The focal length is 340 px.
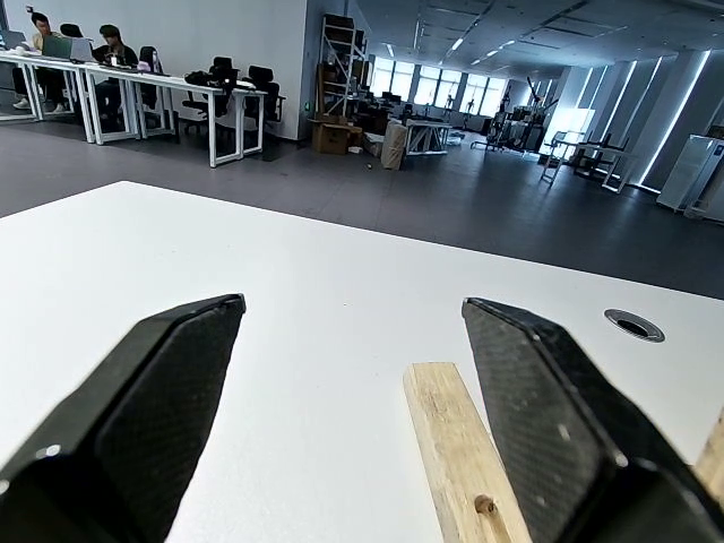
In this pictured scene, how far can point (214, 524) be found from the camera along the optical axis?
0.497 ft

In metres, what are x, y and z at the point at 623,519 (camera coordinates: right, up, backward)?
(0.037, -0.033, -0.048)

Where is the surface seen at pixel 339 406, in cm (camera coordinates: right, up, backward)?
(-1.5, -7.3, -21.7)

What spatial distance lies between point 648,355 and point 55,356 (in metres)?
0.48

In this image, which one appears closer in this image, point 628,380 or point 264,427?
point 264,427

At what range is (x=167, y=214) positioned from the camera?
43.3cm

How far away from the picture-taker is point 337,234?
46.5cm

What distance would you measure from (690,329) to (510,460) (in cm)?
46.9

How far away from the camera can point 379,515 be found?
0.17 meters

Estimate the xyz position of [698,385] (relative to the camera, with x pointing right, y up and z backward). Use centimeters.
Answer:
(29.8, -8.4, -30.3)

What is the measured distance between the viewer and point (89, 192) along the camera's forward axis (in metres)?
0.45

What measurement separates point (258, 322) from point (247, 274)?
0.271ft

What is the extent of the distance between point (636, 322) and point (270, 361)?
1.309ft

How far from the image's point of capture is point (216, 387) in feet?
0.27

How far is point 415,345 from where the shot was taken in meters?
0.28

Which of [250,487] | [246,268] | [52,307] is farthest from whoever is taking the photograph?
[246,268]

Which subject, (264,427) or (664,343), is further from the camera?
(664,343)

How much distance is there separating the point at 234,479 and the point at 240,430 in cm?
2.7

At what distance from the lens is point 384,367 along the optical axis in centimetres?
25.5

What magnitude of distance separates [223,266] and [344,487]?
0.25m

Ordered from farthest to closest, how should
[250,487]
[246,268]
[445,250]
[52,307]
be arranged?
1. [445,250]
2. [246,268]
3. [52,307]
4. [250,487]

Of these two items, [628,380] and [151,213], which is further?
[151,213]

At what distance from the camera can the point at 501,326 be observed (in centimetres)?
7.7
